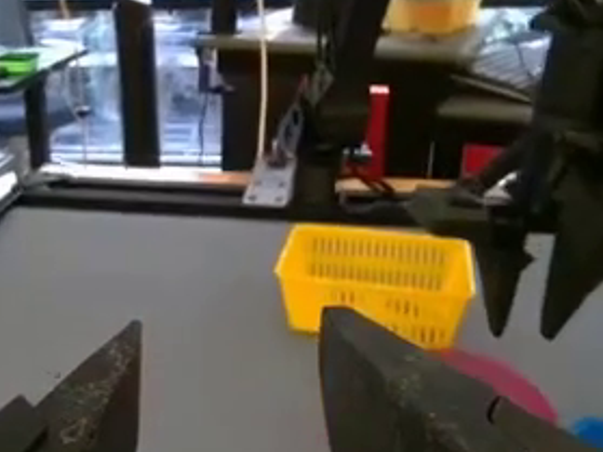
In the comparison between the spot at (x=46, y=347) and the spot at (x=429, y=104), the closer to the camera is the spot at (x=46, y=347).
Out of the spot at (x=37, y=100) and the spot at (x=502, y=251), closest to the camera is the spot at (x=502, y=251).
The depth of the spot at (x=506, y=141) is 115.7 cm.
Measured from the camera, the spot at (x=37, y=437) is 6.2 cm away.
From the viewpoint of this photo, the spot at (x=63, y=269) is 68.8 cm away.
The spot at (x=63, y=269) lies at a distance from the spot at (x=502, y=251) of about 42.3 cm.
